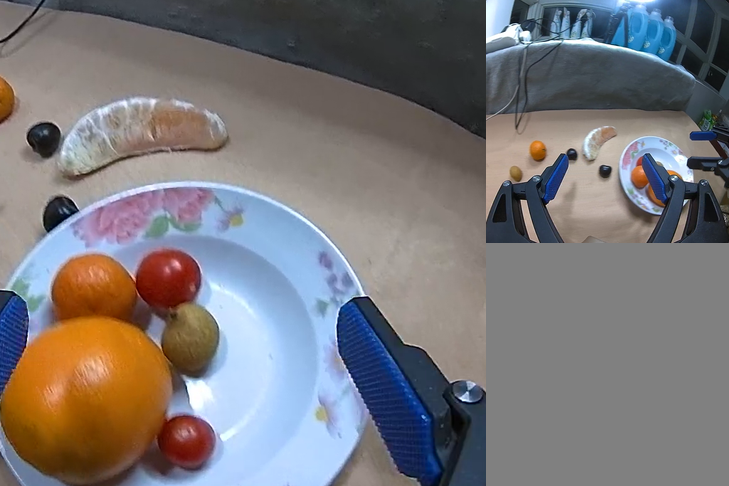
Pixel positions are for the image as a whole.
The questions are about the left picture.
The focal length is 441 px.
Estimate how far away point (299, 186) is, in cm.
25.7
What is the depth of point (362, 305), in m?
0.100
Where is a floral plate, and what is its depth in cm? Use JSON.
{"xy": [276, 230], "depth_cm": 21.2}
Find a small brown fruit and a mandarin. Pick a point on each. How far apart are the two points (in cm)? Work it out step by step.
Small brown fruit: at (190, 341), depth ~ 18.2 cm
Mandarin: at (94, 287), depth ~ 19.1 cm
Difference across the image ~ 4.8 cm
Depth difference = 19.1 - 18.2 = 0.9 cm
Distance = sqrt(difference across the image**2 + depth difference**2) = sqrt(4.8**2 + 0.9**2) = 4.9 cm
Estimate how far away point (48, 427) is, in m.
0.129
